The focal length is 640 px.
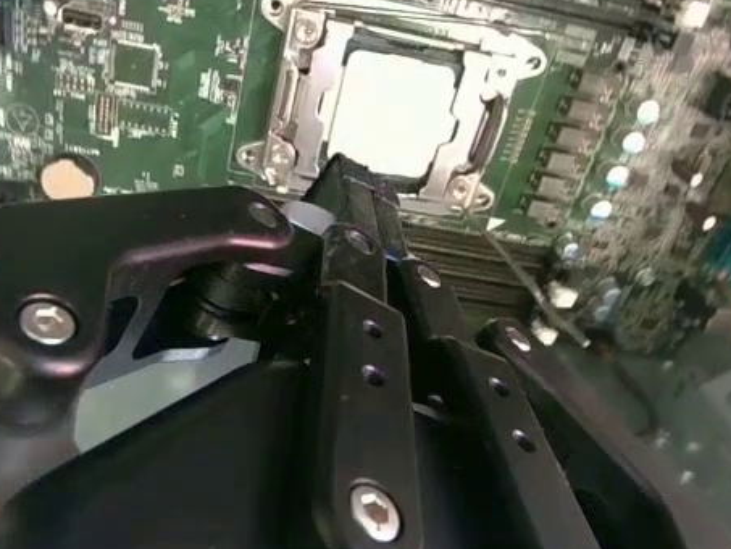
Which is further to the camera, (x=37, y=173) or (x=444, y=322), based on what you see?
(x=37, y=173)

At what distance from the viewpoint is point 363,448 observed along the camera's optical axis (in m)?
0.073

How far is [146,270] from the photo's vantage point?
90 millimetres

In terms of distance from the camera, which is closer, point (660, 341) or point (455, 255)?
point (455, 255)

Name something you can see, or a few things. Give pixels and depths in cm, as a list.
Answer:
- cpu (396, 100): 22.7 cm

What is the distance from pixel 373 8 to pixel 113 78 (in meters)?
0.097

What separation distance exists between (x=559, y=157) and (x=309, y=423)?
198mm

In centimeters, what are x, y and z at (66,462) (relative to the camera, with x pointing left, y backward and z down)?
(3.0, -6.3, 1.9)

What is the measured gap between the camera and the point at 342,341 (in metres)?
0.090

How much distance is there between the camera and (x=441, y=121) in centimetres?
23.4

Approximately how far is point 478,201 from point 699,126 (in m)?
0.088

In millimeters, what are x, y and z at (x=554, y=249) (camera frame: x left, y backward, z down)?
(-79, -275, -11)

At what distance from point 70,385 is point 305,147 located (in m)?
0.178

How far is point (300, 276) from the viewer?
0.117 metres

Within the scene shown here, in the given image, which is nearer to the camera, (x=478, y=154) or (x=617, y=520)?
(x=617, y=520)

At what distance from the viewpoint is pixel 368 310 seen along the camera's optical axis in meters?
0.101

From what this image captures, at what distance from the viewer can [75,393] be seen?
7.0 cm

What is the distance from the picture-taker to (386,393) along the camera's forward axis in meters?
0.085
